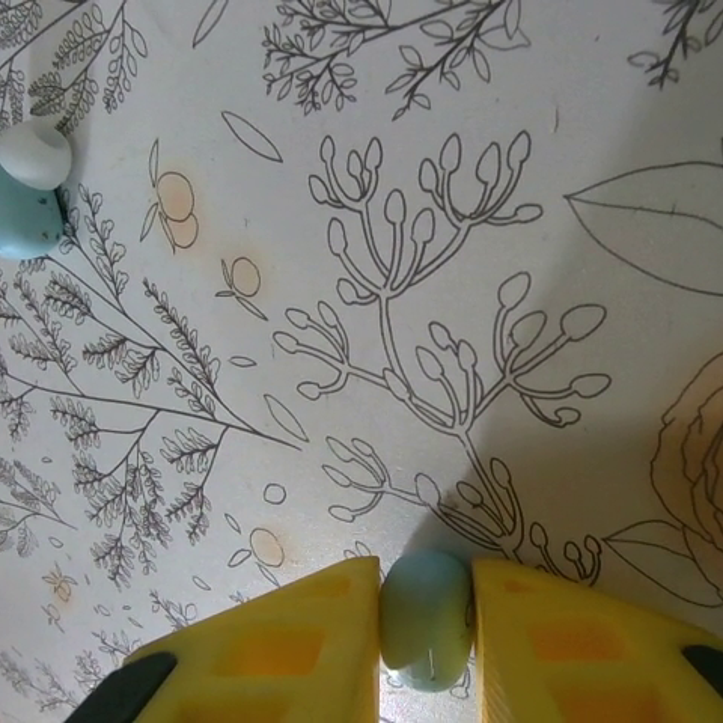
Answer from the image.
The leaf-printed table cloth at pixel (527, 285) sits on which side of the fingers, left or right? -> right
